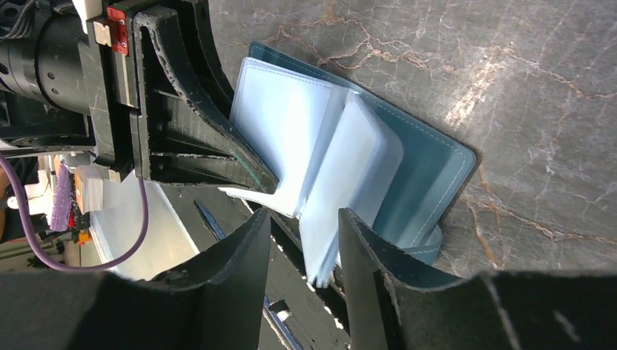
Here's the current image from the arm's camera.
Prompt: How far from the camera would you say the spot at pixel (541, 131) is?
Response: 13.1 centimetres

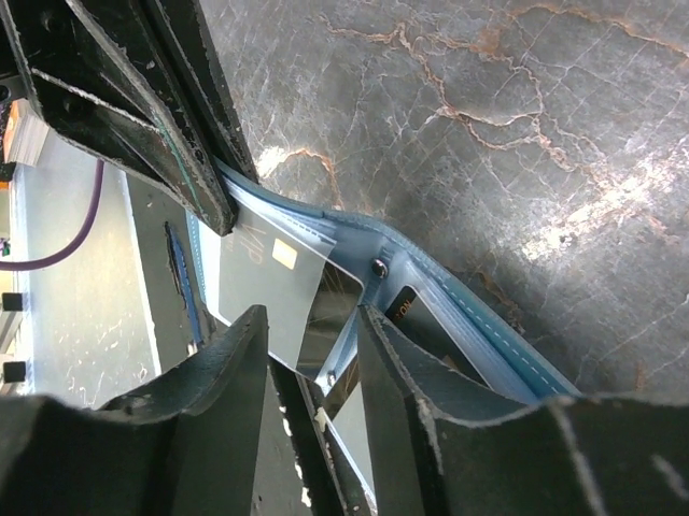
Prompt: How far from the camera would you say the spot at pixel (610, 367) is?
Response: 13.7 centimetres

